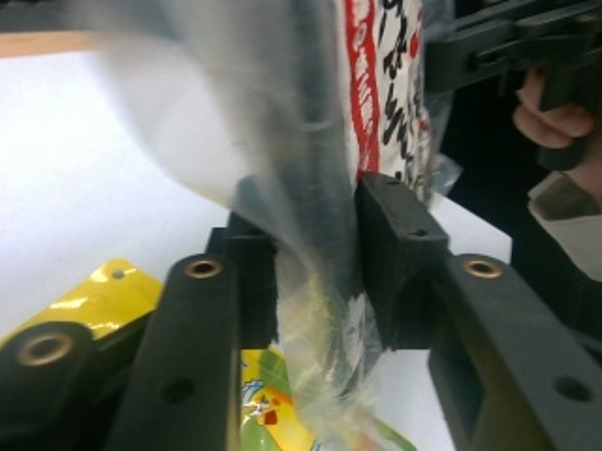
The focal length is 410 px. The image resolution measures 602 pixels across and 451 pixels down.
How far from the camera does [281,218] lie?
0.300ft

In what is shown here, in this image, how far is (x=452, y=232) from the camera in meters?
0.42

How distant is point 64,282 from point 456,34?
9.13 inches

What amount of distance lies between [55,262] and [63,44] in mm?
380

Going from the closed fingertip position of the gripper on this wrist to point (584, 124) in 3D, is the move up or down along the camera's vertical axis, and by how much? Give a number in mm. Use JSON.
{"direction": "up", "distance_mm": 54}

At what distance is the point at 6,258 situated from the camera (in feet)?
0.71

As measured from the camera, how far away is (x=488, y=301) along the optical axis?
0.221 feet

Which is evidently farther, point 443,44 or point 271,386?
point 271,386

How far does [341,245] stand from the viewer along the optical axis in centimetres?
10.0

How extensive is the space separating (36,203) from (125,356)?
23.5 centimetres

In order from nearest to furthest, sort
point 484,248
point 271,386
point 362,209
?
1. point 362,209
2. point 271,386
3. point 484,248

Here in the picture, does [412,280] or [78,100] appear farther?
[78,100]

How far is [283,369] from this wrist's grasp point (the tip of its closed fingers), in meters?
0.13

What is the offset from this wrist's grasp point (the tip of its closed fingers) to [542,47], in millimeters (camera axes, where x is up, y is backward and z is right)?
(75, -77, 106)

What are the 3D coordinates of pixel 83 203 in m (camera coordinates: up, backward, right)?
(0.015, -0.270, -0.146)

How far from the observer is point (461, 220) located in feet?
1.47

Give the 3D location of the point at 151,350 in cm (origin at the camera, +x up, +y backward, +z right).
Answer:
(-1.8, -5.8, -2.1)

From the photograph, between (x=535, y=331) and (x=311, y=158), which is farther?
(x=311, y=158)

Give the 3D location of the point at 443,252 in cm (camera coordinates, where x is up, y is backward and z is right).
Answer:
(-0.5, -8.1, 2.8)

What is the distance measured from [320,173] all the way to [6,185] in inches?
10.15

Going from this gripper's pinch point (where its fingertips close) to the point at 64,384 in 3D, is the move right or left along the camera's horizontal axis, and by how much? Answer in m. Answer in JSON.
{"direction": "left", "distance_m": 0.033}

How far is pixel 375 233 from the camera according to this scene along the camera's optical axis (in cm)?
9.6

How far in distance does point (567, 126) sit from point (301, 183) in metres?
0.22

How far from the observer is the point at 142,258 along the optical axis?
0.828 ft

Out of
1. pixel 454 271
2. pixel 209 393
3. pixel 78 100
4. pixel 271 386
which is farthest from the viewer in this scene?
pixel 78 100

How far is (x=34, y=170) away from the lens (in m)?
0.28

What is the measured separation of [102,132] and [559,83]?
0.33 meters
